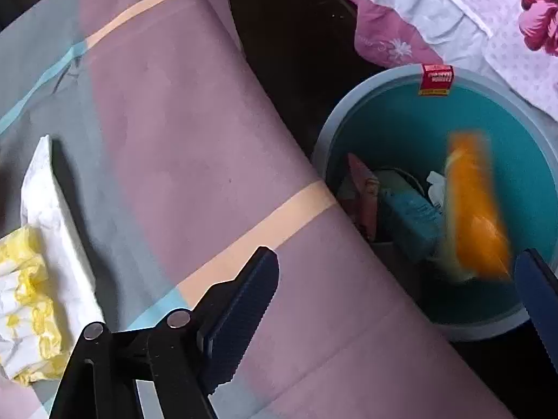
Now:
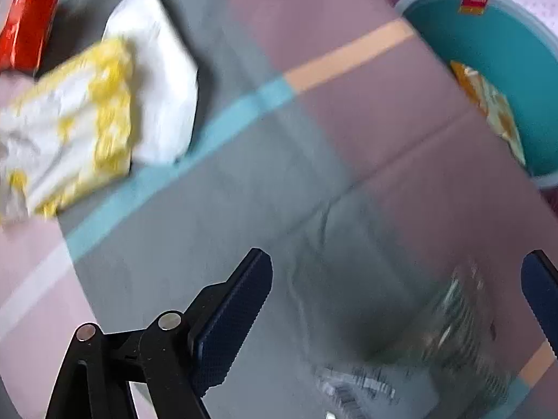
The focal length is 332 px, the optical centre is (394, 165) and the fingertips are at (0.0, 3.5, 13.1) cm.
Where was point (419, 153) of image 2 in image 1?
[328, 371]
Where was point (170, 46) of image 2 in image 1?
[70, 247]
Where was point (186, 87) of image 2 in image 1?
[90, 301]
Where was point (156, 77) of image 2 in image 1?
[68, 278]
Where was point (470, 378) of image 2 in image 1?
out of view
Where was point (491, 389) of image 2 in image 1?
out of view
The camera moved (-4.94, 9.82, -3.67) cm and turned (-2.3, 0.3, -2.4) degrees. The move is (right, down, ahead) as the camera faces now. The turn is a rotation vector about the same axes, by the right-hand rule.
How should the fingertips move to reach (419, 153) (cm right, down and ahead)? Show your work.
Same point in image 1: (328, 371)
Lens distortion: too large to triangulate
Depth ≈ 17.5 cm
Right of the camera = (x − centre x) × depth / focal length = (419 − 394) × 17.5 / 332 = 1.3 cm
Down from the camera = (y − centre y) × depth / focal length = (153 − 165) × 17.5 / 332 = -0.6 cm
Offset = (right, down, depth) − fingertips = (1.3, -0.6, 17.5) − (0.0, 3.5, 13.1) = (1.3, -4.1, 4.4) cm
Between the fingers? no
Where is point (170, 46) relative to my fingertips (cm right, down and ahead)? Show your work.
Same point in image 1: (70, 247)
Lens distortion: too large to triangulate
Depth ≈ 14.3 cm
Right of the camera ≈ -12.2 cm
Down from the camera ≈ -6.5 cm
Offset = (right, down, depth) − fingertips = (-12.2, -6.5, 14.3) − (0.0, 3.5, 13.1) = (-12.2, -10.0, 1.2) cm
Between the fingers? no
